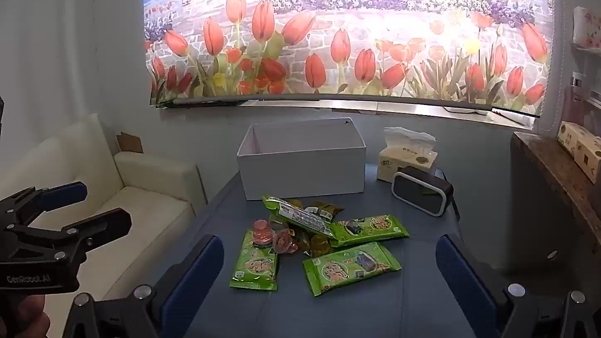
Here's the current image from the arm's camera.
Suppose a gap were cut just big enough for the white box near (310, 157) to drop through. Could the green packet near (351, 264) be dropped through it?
yes
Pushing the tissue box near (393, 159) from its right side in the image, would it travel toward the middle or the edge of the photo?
the middle
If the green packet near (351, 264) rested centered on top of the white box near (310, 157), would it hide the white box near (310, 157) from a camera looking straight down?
no
